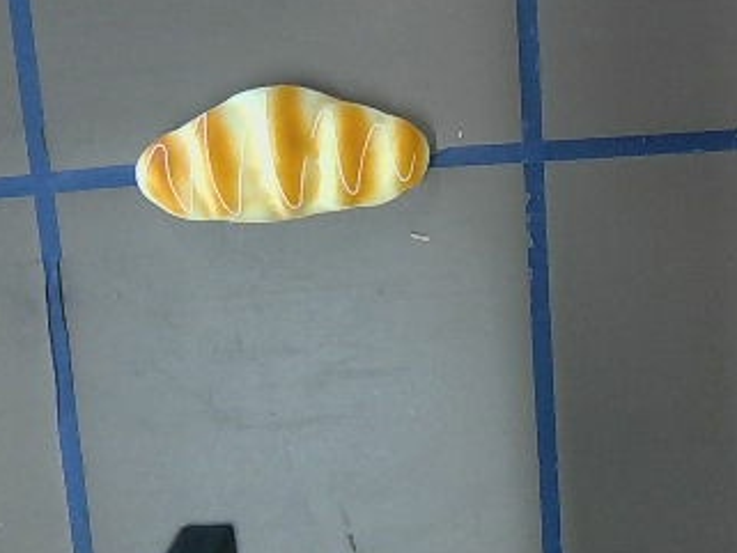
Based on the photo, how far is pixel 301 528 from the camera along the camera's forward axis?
543 millimetres

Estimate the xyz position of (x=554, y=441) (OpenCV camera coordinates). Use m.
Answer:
(0.092, 0.082, 0.524)

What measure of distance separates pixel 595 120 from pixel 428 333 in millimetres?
130

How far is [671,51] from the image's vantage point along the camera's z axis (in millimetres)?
489

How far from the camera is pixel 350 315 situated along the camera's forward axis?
52.4cm

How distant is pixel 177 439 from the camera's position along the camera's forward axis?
0.542 metres

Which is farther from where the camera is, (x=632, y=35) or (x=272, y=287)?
(x=272, y=287)

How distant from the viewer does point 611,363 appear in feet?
1.689

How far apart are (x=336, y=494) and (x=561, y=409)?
12.0 cm

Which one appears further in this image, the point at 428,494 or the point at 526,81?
the point at 428,494

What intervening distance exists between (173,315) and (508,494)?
0.610 feet

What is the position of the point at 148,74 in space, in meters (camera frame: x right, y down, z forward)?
(-0.102, -0.094, 0.515)

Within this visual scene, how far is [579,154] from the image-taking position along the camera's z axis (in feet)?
1.644

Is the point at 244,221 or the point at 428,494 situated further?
the point at 428,494

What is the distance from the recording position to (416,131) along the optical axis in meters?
0.493

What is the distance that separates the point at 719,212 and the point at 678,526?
6.25 inches

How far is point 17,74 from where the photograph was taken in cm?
52.1

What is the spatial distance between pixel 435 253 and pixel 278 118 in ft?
0.321

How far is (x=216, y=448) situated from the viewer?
54.1 cm

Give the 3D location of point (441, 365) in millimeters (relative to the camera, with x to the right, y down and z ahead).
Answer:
(36, 44, 523)

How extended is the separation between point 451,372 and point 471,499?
65 millimetres
